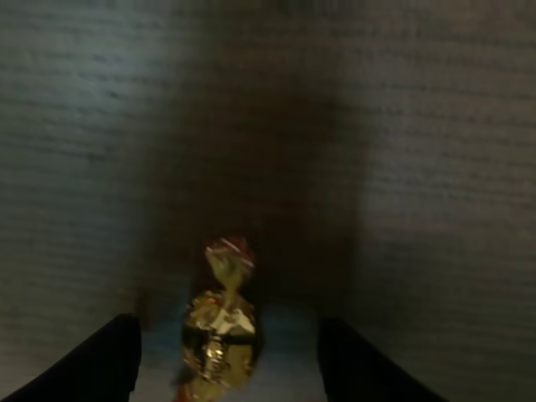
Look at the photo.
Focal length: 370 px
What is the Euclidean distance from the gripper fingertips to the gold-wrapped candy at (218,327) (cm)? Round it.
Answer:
2 cm
